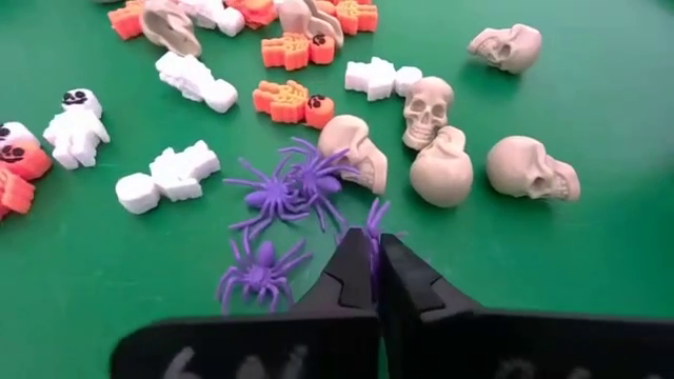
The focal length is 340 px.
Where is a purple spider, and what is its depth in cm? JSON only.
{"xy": [312, 174], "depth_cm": 12.6}
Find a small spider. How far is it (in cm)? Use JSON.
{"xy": [279, 203], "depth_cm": 12.5}
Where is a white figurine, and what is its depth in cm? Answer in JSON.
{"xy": [76, 132], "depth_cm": 13.1}
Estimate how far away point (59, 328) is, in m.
0.107
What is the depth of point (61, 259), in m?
0.118
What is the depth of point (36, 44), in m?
0.171
